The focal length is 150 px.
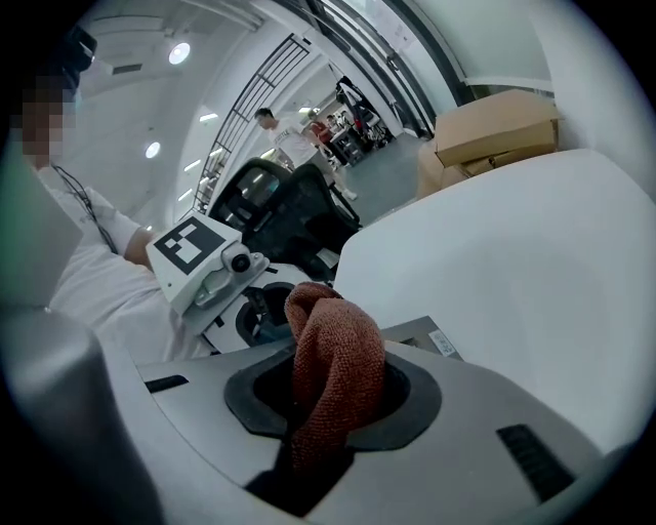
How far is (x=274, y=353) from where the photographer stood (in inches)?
2.72

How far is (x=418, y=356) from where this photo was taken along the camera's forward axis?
0.064 m

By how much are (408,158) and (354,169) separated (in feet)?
4.338

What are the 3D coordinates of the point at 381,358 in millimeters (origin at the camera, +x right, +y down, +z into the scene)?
(22, 46, 65)

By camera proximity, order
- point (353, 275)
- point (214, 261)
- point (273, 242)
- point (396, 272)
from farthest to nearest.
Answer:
point (273, 242) > point (353, 275) > point (396, 272) > point (214, 261)

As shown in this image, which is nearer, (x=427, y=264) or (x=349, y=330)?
(x=349, y=330)

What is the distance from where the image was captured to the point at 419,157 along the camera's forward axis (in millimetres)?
501

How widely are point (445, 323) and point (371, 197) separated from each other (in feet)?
6.426

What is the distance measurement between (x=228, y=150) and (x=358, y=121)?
11.846ft

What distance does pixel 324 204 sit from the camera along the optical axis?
25.81 inches

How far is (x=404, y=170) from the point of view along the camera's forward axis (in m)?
1.695

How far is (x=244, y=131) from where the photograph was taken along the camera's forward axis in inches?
121.52

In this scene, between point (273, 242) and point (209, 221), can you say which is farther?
point (273, 242)

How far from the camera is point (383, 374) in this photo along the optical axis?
0.200 ft

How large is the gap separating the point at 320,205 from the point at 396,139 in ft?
9.726

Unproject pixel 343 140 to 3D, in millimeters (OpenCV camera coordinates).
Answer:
(188, -2536, 2823)

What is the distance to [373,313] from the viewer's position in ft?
0.695
